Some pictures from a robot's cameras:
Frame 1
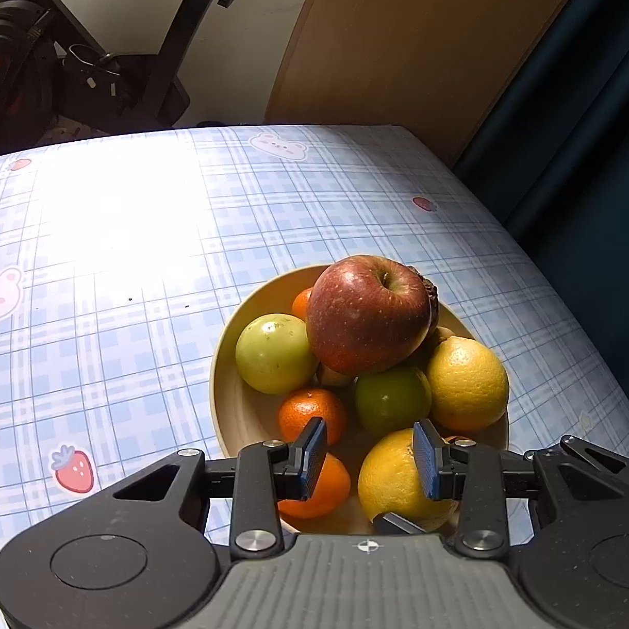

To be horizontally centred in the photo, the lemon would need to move left.
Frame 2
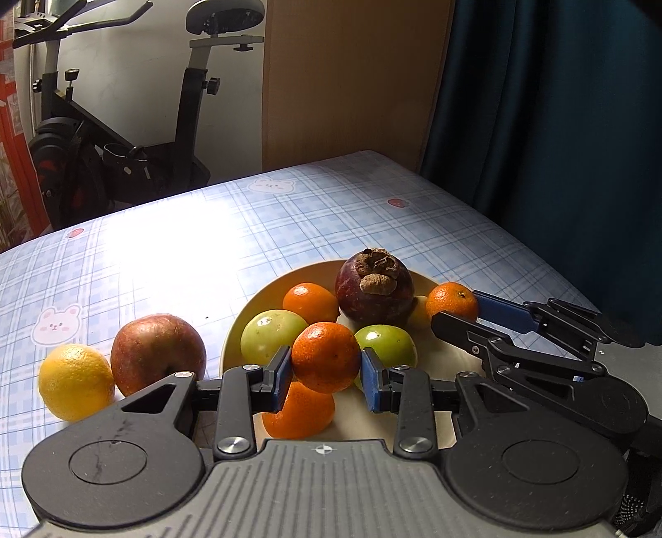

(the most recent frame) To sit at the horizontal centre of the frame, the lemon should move right.
